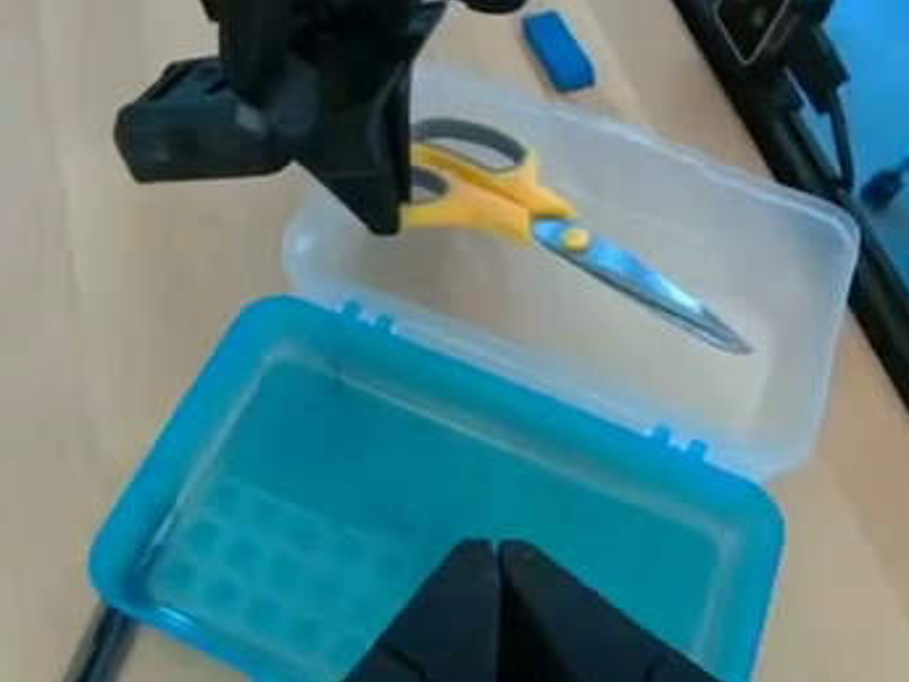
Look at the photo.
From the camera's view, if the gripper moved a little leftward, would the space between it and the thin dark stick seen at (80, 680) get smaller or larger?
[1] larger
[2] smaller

[2]

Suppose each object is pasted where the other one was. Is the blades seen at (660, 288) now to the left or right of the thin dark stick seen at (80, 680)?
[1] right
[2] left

[2]

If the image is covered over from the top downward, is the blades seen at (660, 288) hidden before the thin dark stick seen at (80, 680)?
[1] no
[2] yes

[2]

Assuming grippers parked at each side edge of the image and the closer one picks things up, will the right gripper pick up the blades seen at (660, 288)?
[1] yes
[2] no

[1]

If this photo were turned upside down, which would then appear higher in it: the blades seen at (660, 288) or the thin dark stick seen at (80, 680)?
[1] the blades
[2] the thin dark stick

[2]

